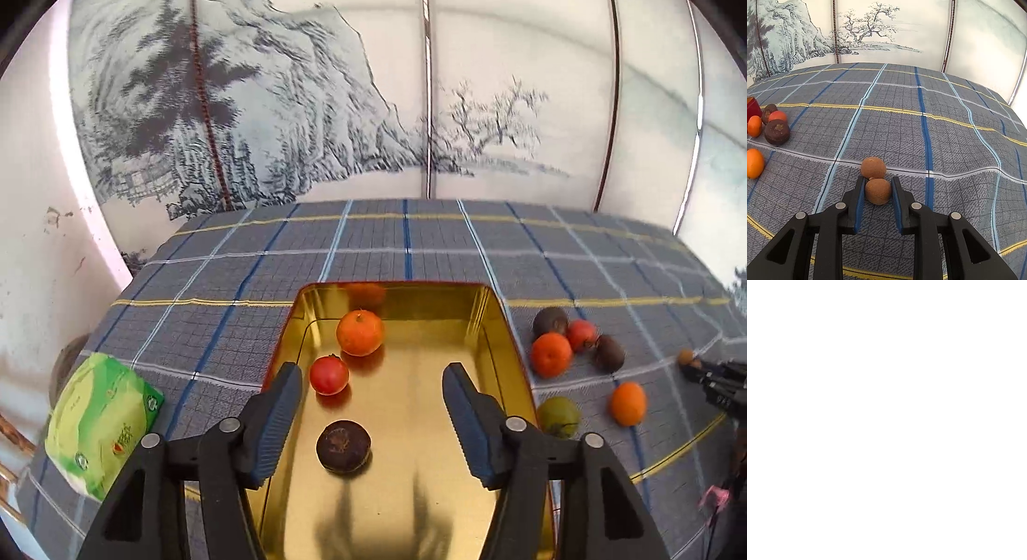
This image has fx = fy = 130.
As the crow flies, the cloth at 920,133 to the brown fruit at 878,191 is ten centimetres.
The depth of the point at 962,133 is nineteen centimetres.
The estimated depth of the brown fruit at 878,191 from the camera is ten centimetres.
In this image, the depth of the cloth at 920,133 is roughly eighteen centimetres.
When the point at 838,54 and the point at 910,77 are compared by camera distance, the farther is the point at 838,54.
The range from the camera to the point at 890,86 is twenty-eight centimetres.
